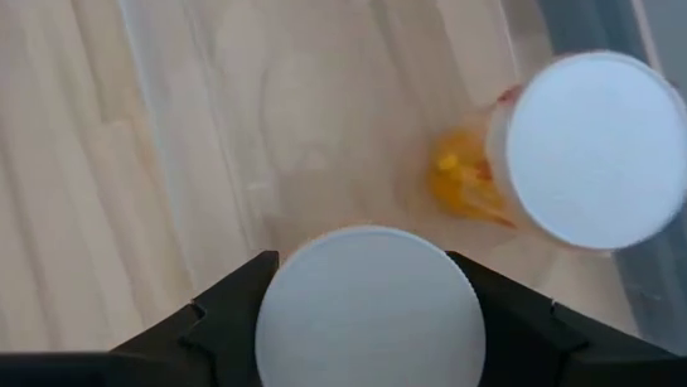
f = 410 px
Compare point (531, 353) with point (386, 46): which one is closer to the camera?
Point (531, 353) is closest.
Point (266, 367) vs point (363, 96): is the first one nearer the camera? Write 1 for yes and 0 for no.
1
Give me the depth of point (438, 35).
Looks like 16.3 cm.
Give the depth of point (8, 109) relative to the camera.
15.5 cm.
How much distance separates the camera from point (73, 141)?
I'd estimate 15.6 cm.
